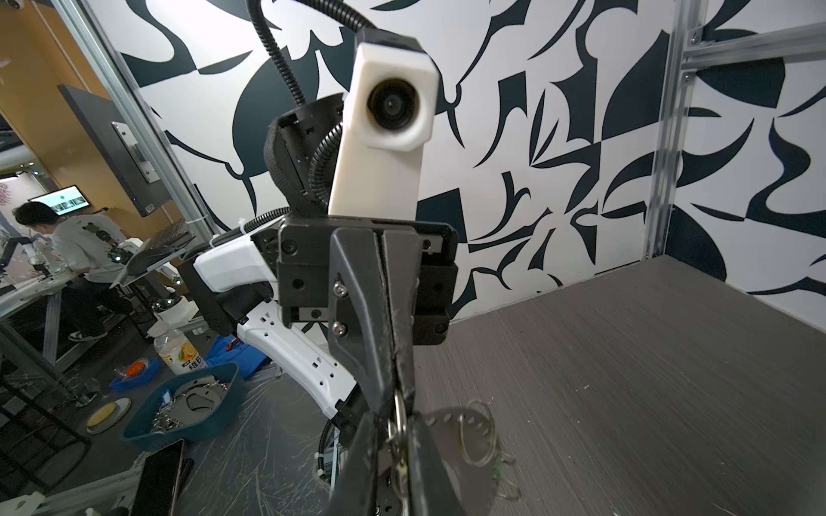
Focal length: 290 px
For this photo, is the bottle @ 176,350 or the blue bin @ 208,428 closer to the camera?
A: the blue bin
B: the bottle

A: the blue bin

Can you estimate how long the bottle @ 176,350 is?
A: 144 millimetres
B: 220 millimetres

A: 144 millimetres

